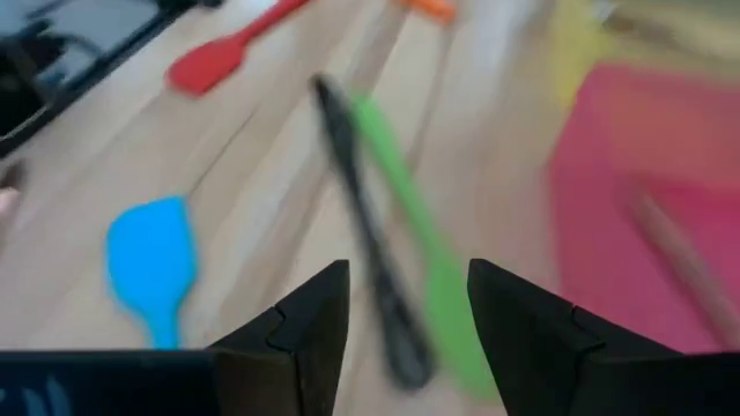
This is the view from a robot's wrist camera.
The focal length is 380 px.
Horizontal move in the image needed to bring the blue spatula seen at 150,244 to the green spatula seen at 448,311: right.
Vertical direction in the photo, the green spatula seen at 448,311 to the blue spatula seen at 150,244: up.
